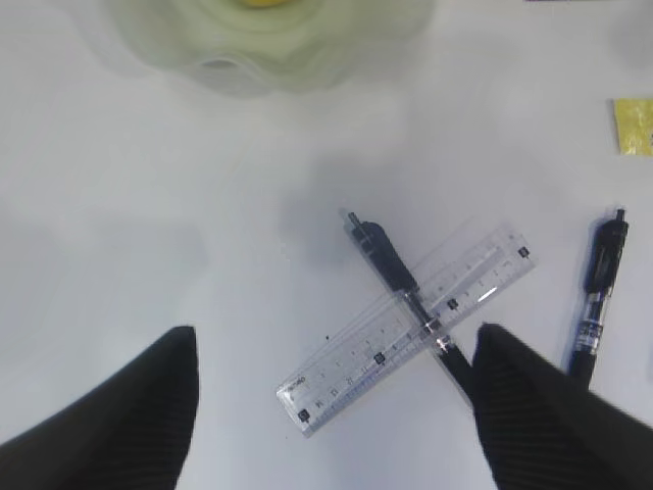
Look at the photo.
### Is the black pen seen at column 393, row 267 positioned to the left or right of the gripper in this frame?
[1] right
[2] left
1

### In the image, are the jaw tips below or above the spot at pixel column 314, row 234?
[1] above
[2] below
2

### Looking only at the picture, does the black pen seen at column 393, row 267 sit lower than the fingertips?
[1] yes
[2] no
2

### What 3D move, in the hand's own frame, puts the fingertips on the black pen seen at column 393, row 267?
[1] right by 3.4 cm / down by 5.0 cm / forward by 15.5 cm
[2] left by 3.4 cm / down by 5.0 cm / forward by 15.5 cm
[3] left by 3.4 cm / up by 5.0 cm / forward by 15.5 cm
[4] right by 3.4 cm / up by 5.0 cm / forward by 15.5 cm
1

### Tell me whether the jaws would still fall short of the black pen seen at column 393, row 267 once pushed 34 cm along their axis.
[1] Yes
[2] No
2

